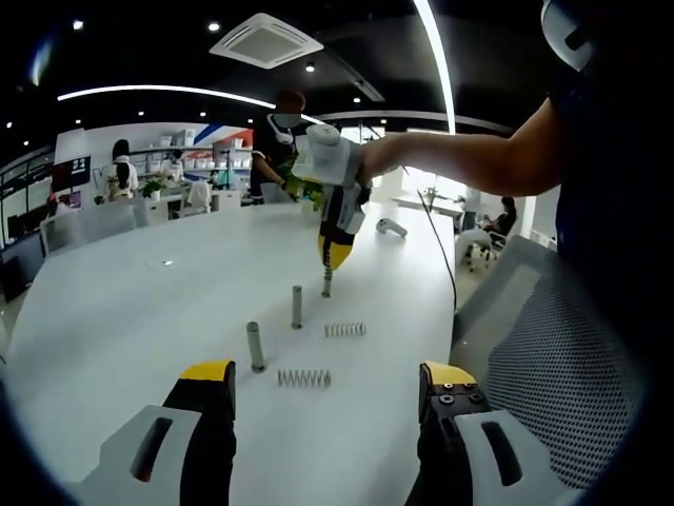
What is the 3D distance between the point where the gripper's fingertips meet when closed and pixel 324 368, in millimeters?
120

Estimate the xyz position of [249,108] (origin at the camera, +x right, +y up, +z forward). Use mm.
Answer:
(-2017, 3639, 4123)

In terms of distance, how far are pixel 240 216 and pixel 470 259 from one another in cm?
357.0

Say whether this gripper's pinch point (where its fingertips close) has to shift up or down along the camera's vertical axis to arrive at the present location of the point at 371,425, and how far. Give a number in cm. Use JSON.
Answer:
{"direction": "down", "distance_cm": 8.5}

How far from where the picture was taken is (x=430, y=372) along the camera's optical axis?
0.088 metres

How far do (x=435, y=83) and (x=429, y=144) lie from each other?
4316 mm

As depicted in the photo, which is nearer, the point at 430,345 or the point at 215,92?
the point at 430,345

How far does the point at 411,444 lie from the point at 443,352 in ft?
0.466

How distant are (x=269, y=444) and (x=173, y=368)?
5.41 inches

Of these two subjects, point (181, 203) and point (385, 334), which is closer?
point (385, 334)

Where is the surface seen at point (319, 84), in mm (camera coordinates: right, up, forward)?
(-279, 3457, 3378)

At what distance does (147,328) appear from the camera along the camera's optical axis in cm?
22.2

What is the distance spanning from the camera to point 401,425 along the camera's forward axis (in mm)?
153

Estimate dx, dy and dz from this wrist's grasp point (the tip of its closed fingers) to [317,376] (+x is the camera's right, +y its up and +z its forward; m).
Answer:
(-0.020, -0.061, 0.093)

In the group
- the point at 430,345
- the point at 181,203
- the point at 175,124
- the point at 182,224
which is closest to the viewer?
the point at 430,345

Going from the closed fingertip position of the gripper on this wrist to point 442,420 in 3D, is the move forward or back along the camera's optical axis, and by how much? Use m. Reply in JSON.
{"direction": "back", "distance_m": 0.060}

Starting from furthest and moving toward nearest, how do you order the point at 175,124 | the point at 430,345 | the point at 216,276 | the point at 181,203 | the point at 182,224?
the point at 175,124 > the point at 181,203 > the point at 182,224 > the point at 216,276 > the point at 430,345

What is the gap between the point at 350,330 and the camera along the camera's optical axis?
11.30 inches

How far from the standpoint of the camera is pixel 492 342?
0.682 ft

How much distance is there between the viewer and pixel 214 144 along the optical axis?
344.4 cm

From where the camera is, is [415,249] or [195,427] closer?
[195,427]

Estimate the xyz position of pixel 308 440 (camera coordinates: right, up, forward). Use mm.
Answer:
(-21, -145, 138)

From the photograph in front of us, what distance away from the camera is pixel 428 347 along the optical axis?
0.257m

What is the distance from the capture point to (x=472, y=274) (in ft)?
8.995

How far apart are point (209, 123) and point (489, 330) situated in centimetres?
584.1

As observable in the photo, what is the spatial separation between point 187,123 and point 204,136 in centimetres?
57.5

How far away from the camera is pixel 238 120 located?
4175mm
